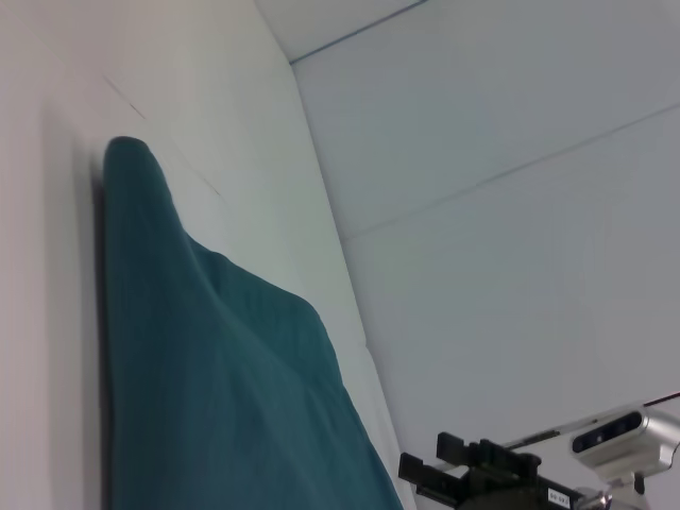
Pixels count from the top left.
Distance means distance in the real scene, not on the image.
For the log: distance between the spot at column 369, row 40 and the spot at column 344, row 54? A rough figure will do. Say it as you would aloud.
five centimetres
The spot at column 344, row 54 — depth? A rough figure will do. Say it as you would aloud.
one hundred fourteen centimetres
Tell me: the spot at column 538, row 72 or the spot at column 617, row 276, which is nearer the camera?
the spot at column 617, row 276
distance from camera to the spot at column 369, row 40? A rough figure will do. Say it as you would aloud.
one hundred thirteen centimetres
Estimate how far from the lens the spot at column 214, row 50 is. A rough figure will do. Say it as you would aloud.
sixty-nine centimetres
